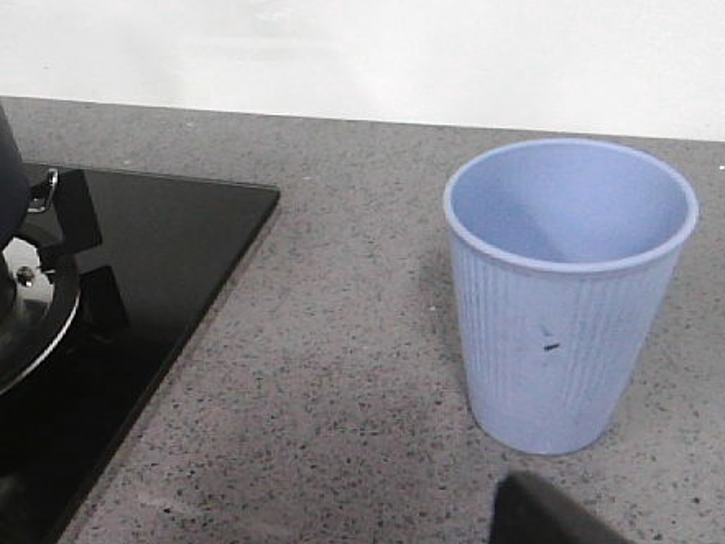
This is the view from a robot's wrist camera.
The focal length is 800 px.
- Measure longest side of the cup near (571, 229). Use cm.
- Maybe 12.1 cm.
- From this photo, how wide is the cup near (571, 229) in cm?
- About 7.4 cm.
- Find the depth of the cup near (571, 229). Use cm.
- It's 31.2 cm away.
